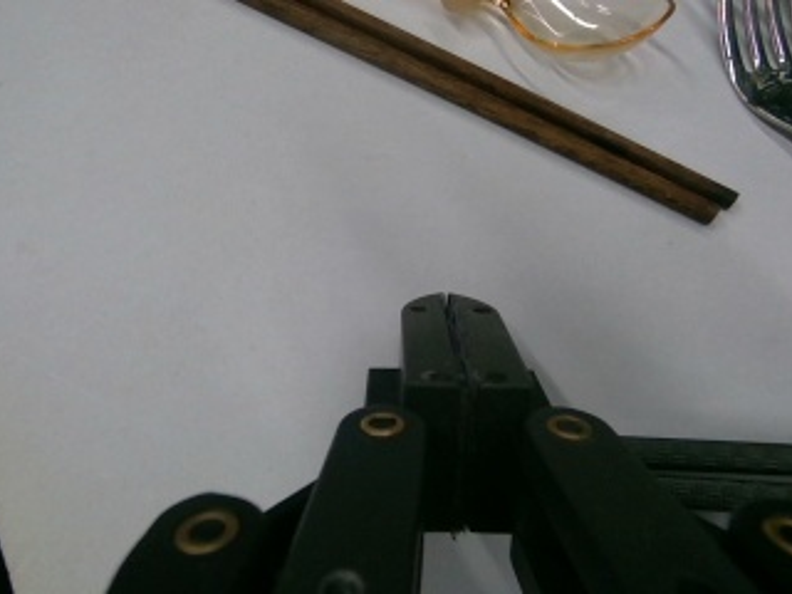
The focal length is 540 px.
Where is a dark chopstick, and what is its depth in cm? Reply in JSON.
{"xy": [615, 164], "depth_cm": 12.6}
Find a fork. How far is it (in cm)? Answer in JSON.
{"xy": [785, 90], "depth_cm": 13.3}
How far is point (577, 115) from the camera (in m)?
0.132
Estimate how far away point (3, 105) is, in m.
0.151
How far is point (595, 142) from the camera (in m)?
0.131
